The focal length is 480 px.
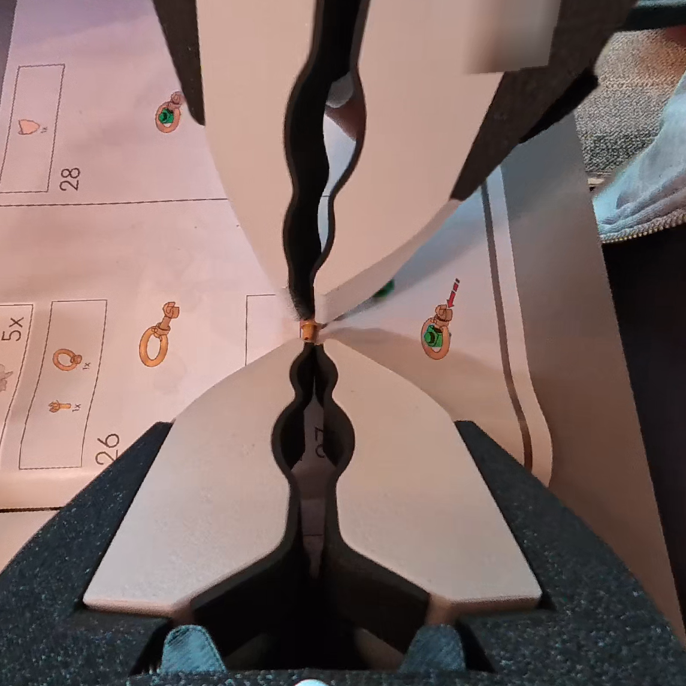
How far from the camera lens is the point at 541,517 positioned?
0.07m

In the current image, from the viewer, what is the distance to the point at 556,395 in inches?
5.86

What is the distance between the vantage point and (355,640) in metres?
0.12

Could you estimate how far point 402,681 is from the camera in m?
0.05

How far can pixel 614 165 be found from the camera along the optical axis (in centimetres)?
106.1

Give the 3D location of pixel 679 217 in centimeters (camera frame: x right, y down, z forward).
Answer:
(12.2, -4.4, 19.0)

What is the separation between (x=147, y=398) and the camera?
142mm

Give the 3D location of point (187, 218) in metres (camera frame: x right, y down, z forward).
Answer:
(-0.053, -0.041, 0.163)

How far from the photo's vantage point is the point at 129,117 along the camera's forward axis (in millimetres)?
175

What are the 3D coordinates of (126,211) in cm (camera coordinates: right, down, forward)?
(-7.4, -4.4, 16.3)

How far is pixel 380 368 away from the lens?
11.3cm

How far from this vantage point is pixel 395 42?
0.299 ft
